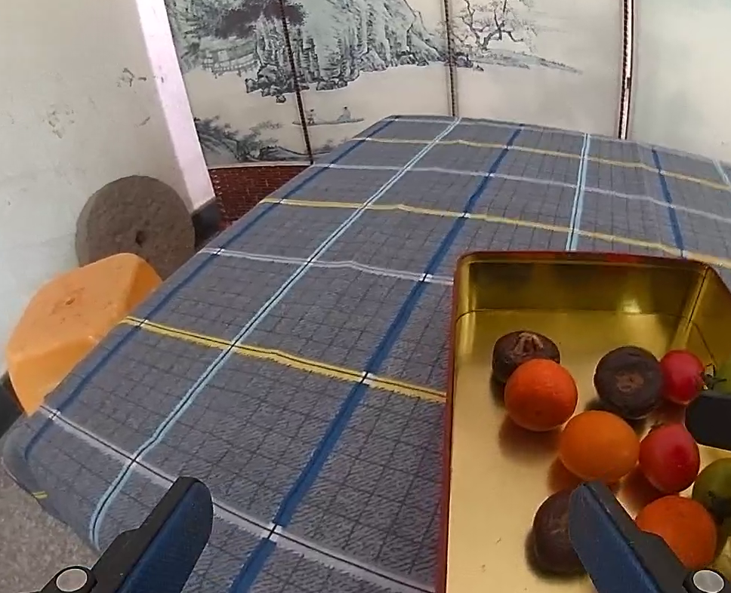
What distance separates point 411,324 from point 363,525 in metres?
0.147

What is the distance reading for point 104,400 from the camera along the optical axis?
0.290 m

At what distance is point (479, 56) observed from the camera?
1.053 meters

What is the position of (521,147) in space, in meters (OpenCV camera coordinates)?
(0.205, -0.204, 0.577)

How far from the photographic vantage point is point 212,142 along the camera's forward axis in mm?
1633

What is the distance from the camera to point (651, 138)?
827 mm

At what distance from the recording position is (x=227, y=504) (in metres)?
0.215

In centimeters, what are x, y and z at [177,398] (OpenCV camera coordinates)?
(-12.5, 6.5, 28.3)

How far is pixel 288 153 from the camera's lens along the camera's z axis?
1532 millimetres

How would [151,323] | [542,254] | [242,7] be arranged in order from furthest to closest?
[242,7] → [151,323] → [542,254]

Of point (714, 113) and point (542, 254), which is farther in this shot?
point (714, 113)

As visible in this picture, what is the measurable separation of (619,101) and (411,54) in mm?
580

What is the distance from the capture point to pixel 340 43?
121.8 cm

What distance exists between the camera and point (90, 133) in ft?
4.336

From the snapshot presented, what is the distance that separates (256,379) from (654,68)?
961 mm

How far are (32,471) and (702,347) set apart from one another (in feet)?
1.556

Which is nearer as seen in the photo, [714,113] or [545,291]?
[545,291]

